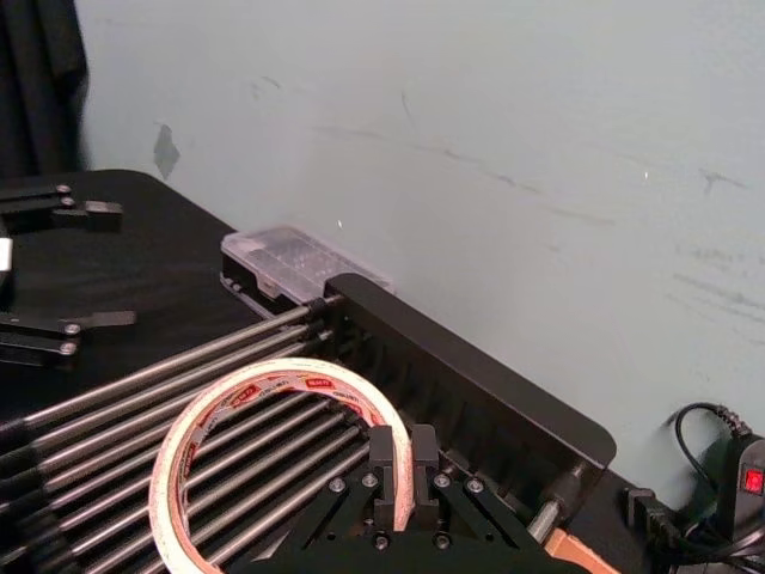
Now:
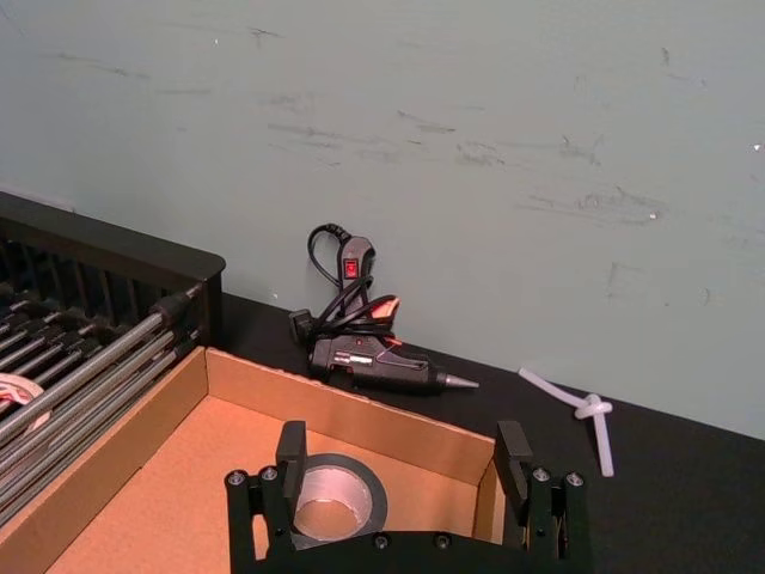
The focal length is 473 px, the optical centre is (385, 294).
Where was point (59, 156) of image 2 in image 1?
[401, 238]
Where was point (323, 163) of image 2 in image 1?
[742, 336]
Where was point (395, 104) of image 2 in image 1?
out of view
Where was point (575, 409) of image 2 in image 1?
out of view
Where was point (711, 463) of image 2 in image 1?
out of view
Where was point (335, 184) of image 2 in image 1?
[749, 364]
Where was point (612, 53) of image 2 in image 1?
out of view
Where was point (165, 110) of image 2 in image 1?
[543, 228]
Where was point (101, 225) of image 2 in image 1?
[462, 344]
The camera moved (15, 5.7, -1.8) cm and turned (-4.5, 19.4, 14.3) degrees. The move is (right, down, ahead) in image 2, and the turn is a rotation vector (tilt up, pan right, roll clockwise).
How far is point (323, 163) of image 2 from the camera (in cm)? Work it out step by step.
Same point in image 1: (742, 336)
Lens distortion: small
With the camera's turn undone = (742, 336) rotated by (4.5, -19.4, -14.3) degrees = (532, 238)
Parallax in x = 532 - 323 = 209 px
Pixels from centre = 532 - 385 = 147 px
Depth = (focal length * move right - pixels from centre * move ahead) / parallax = (473 * 15 - 147 * (-1.8)) / 209 = (7095 - (-264.6)) / 209 = 7359.6 / 209 = 35.2 cm
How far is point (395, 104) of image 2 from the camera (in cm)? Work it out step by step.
Same point in image 1: out of view, so can't triangulate
Depth: about 31.0 cm
